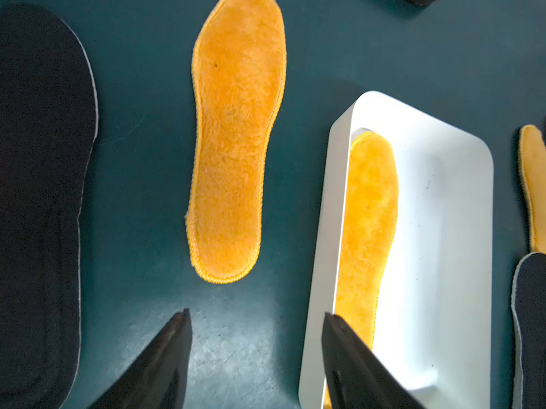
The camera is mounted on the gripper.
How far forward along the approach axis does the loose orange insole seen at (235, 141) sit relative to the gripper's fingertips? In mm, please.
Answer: 119 mm.
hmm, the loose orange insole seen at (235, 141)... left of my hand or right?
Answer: Left, no doubt.
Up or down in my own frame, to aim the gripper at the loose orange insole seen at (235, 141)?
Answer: Move the gripper up.
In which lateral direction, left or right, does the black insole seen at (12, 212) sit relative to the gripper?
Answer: Should be left.
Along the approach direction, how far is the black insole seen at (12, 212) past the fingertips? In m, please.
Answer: 0.056 m more.
